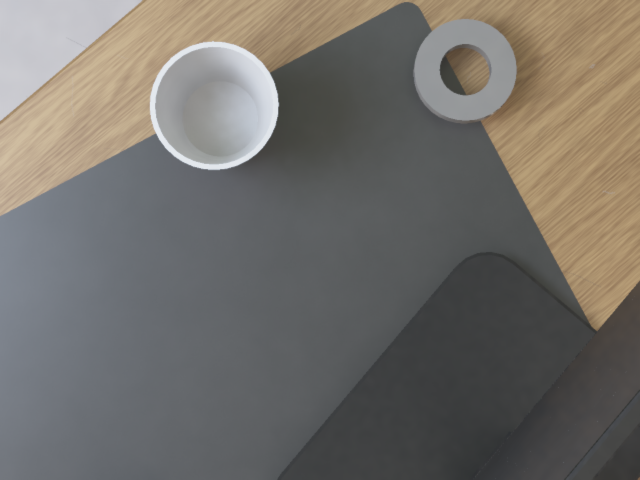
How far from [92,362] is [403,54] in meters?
0.27

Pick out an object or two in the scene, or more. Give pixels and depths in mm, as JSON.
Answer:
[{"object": "cup", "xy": [214, 105], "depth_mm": 1485}]

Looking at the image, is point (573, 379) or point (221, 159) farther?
point (221, 159)

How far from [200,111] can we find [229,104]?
0.061 ft

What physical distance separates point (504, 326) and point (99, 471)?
0.27 m

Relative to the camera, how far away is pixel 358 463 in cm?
146.8

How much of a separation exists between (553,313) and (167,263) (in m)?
0.24

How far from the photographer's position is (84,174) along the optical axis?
148.8 centimetres

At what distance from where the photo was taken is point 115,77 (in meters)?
1.49

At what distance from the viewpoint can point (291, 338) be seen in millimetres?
1482

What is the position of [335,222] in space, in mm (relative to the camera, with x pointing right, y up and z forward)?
(10, 11, 1486)

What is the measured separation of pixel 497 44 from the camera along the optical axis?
1.47 metres

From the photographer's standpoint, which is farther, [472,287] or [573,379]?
[472,287]

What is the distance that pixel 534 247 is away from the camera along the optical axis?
1.48 m

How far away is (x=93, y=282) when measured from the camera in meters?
1.48

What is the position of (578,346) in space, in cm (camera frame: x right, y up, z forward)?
(16.0, -6.6, 147.1)

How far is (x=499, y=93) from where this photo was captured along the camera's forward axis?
57.87 inches
